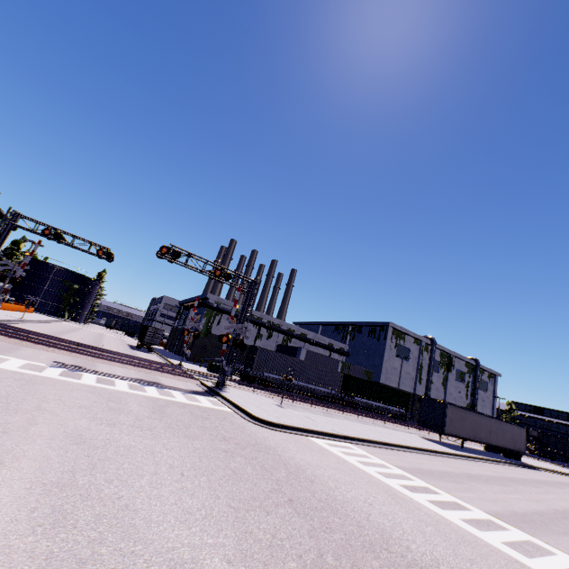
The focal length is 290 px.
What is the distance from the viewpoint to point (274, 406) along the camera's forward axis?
63.6ft

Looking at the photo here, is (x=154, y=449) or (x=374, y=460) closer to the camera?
(x=154, y=449)

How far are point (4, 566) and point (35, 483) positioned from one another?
1.83 m

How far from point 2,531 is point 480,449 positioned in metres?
41.2

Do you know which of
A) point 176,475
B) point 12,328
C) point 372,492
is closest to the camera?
point 176,475

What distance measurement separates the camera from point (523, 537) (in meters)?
8.31

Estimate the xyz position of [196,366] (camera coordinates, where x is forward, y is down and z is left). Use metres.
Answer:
(35.99, 10.55, 11.01)

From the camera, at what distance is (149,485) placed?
538 centimetres

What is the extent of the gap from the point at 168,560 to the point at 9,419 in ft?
18.1

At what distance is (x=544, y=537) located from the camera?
8.88 metres

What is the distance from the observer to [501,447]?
30072 mm

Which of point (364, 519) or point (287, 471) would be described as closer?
point (364, 519)

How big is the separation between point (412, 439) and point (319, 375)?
12.8 metres

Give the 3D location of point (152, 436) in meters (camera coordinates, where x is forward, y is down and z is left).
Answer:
(8.03, 4.31, 3.70)

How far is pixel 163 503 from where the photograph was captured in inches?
194

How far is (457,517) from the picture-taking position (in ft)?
27.8

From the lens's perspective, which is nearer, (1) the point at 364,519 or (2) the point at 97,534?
(2) the point at 97,534

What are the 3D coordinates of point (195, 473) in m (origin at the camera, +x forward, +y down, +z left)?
(6.47, 4.31, 2.01)

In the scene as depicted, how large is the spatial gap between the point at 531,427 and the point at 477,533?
79427 millimetres

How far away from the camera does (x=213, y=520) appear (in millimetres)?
4842

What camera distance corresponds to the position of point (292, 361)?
1275 inches

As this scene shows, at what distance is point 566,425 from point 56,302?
118899 mm

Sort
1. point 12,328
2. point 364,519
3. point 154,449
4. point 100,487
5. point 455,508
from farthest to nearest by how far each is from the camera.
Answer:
point 12,328, point 455,508, point 154,449, point 364,519, point 100,487
